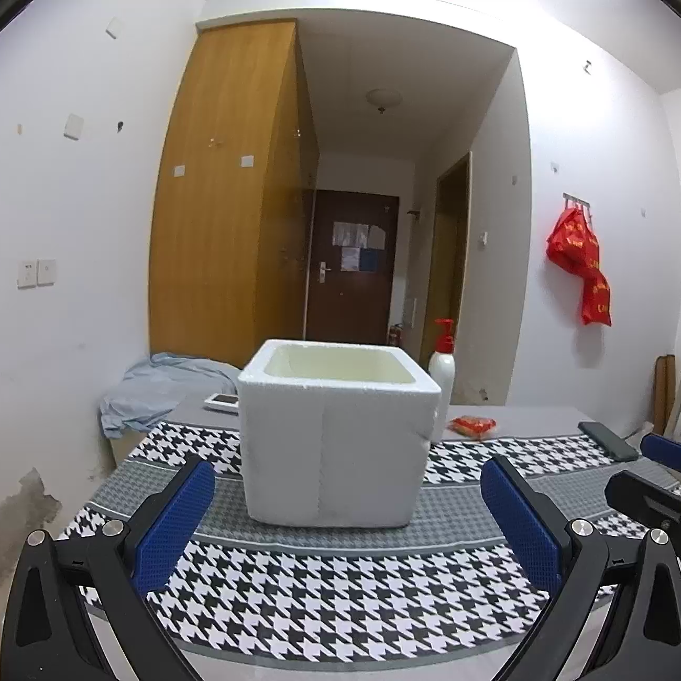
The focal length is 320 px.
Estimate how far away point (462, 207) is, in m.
2.28
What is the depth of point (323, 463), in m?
0.28
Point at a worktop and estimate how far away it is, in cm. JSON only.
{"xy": [344, 581], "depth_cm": 24.2}
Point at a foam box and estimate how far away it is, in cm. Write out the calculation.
Location: (334, 435)
Endpoints: (239, 430), (432, 442)
Apparent size = sqrt((432 - 239)^2 + (442 - 430)^2) = 193 px
Actual size ≈ 17.3 cm
Distance = focal length * actual size / apparent size = 320 * 17.3 / 193 = 28.7 cm
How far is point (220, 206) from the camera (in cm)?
129.5
